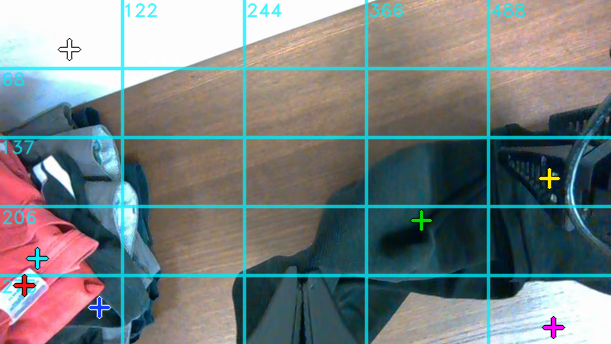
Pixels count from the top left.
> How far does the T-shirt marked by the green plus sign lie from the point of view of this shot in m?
Approx. 0.300 m.
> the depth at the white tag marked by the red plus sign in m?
Approx. 0.263 m.
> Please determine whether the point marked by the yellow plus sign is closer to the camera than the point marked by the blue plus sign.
Yes.
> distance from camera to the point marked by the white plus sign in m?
Approx. 0.303 m.
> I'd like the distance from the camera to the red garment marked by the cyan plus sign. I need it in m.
Approx. 0.271 m.
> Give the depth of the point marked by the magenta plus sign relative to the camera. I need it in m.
Approx. 0.310 m.
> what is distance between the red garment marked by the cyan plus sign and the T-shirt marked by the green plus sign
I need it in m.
Approx. 0.351 m.
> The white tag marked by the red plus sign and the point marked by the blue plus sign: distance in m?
Approx. 0.061 m.
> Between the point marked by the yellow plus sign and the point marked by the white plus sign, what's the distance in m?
Approx. 0.449 m.
